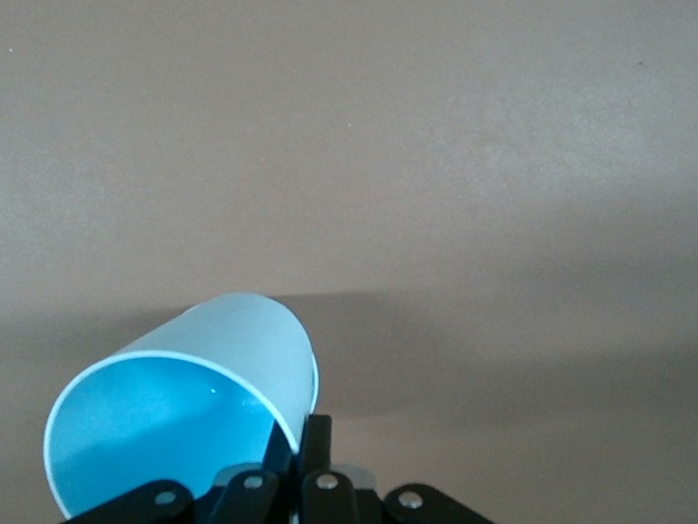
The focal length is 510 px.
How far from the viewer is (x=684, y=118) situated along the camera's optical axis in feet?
1.008

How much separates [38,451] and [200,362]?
244 millimetres

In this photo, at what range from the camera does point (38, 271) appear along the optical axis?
299mm

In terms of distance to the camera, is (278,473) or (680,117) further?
(680,117)

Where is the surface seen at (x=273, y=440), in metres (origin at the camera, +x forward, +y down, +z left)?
(0.143, 0.051, 0.022)

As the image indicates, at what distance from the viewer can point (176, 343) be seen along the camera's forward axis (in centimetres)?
14.9

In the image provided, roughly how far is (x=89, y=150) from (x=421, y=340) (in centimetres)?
23.0

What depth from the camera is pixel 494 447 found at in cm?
31.5

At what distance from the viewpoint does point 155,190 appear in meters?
0.298

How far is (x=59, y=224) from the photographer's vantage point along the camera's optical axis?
297 mm

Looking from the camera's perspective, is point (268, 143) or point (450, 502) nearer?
point (450, 502)

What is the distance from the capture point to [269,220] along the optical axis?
302 millimetres

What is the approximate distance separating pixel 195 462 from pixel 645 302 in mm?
276

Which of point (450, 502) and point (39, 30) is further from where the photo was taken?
point (39, 30)

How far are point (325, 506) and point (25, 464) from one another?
28.8 cm

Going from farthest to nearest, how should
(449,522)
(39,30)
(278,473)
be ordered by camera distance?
(39,30) → (278,473) → (449,522)

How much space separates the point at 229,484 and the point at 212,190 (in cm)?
21.2

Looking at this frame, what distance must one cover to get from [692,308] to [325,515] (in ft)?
0.992

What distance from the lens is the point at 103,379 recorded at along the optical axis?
16.7 cm

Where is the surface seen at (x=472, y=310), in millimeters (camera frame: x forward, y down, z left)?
(309, 30, -75)

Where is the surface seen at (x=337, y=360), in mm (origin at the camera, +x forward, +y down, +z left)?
(308, 61, 7)

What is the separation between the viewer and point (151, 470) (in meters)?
0.178

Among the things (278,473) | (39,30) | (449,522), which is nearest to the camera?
(449,522)
